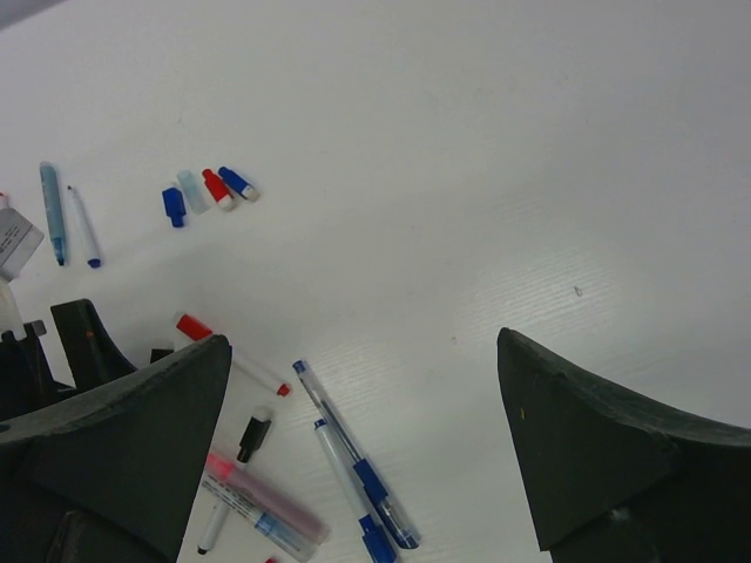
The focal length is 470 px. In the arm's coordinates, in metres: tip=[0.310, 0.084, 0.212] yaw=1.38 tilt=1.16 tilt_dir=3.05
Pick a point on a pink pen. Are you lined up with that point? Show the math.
Pink pen: at (220, 468)
Going straight down, the gripper lands at: (431, 381)
Gap right in the image ~ -0.148 m
Gap up in the image ~ -0.057 m
Image right, in the arm's axes = (cos(yaw), sin(yaw)) = (cos(1.38), sin(1.38)) = (0.190, 0.982)
Image up, in the arm's axes = (-sin(yaw), cos(yaw)) = (-0.982, 0.190)
Move = gap right * image right + gap up * image up = -0.148 * (0.190, 0.982) + (-0.057) * (-0.982, 0.190) = (0.028, -0.156) m
New position = tip + move = (0.310, 0.084) + (0.028, -0.156) = (0.338, -0.072) m
Length of the move = sqrt(0.028**2 + (-0.156)**2) = 0.158 m
Lined up (within 0.02 m)? 0.158 >= 0.02, so no
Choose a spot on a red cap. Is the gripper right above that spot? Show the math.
Red cap: at (215, 184)
Going straight down, the gripper lands at: (431, 381)
Gap right in the image ~ -0.169 m
Gap up in the image ~ 0.163 m
Image right, in the arm's axes = (cos(yaw), sin(yaw)) = (cos(1.38), sin(1.38)) = (0.190, 0.982)
Image up, in the arm's axes = (-sin(yaw), cos(yaw)) = (-0.982, 0.190)
Move = gap right * image right + gap up * image up = -0.169 * (0.190, 0.982) + 0.163 * (-0.982, 0.190) = (-0.192, -0.135) m
New position = tip + move = (0.310, 0.084) + (-0.192, -0.135) = (0.118, -0.051) m
Length of the move = sqrt((-0.192)**2 + (-0.135)**2) = 0.235 m
Lined up (within 0.02 m)? 0.235 >= 0.02, so no
